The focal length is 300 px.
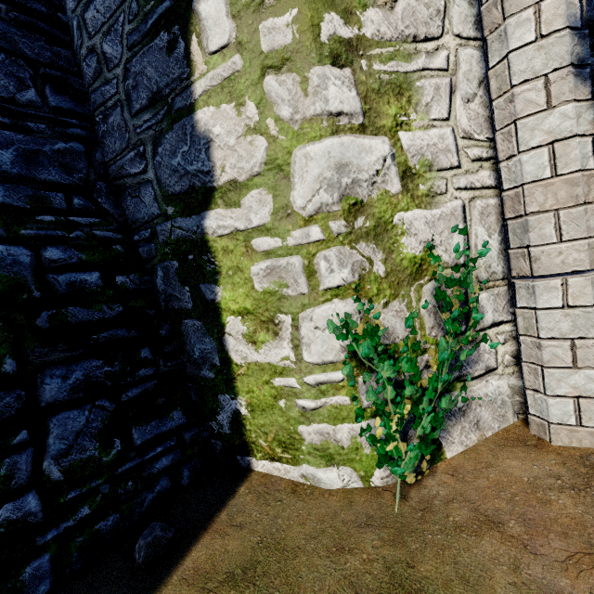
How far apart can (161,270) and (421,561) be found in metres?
3.39

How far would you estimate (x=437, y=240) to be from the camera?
259 cm

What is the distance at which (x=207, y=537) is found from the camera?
7.82 ft

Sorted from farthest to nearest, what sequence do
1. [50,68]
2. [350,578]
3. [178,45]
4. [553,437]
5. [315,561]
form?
1. [50,68]
2. [178,45]
3. [553,437]
4. [315,561]
5. [350,578]

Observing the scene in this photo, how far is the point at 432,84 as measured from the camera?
8.23ft

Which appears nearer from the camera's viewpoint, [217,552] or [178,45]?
[217,552]

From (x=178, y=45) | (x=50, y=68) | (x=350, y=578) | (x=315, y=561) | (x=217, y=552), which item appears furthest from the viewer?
(x=50, y=68)

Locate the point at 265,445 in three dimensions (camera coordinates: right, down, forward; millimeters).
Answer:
(-311, 1483, 2975)

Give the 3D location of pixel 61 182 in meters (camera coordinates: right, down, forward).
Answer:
(-2.51, -1.22, 3.17)

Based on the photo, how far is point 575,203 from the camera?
2.19 m

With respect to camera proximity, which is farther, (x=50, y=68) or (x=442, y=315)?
(x=50, y=68)

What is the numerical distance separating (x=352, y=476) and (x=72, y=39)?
5960 millimetres

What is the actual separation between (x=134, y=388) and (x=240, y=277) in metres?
1.61

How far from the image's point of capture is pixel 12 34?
3.27 metres

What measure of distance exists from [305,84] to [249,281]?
5.39ft

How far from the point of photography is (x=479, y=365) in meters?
2.76

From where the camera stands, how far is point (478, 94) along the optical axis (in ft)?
8.60

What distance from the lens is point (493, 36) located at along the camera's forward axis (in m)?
2.35

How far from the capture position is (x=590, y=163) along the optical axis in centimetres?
219

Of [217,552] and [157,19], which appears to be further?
[157,19]

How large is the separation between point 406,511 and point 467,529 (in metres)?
0.41

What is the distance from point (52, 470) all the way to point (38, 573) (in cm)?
67

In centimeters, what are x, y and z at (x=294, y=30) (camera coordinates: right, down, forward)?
(-2, -204, 227)
